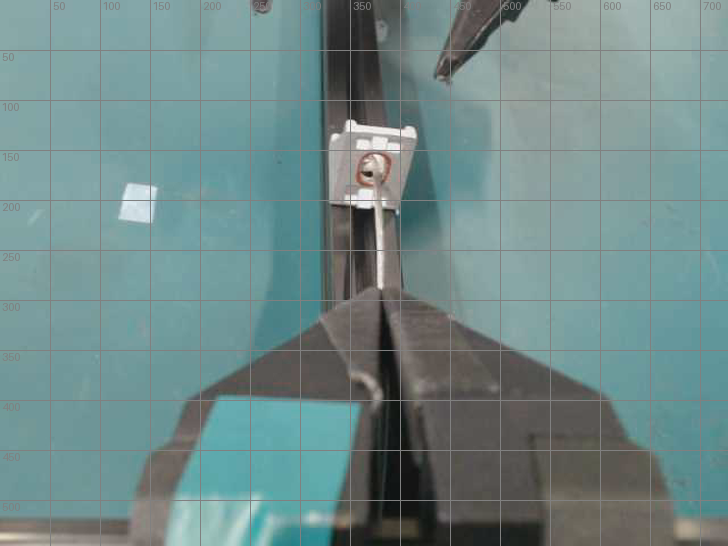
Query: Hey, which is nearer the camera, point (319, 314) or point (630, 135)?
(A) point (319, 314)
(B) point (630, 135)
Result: A
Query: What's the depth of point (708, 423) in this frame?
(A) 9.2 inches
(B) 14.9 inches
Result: A
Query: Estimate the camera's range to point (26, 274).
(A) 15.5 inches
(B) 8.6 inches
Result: B
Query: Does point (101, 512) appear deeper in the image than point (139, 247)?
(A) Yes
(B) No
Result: B
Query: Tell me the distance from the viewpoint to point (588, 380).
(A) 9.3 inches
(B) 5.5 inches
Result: A
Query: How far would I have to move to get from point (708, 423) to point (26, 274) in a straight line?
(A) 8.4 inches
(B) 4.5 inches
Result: A
